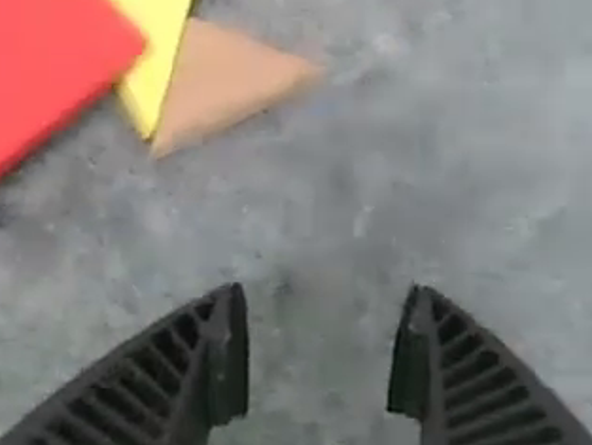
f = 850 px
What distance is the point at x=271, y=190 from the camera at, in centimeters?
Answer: About 19.4 cm.
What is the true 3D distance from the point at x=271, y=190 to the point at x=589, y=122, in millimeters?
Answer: About 97 mm.
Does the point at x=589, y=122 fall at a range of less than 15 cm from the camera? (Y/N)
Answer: N.
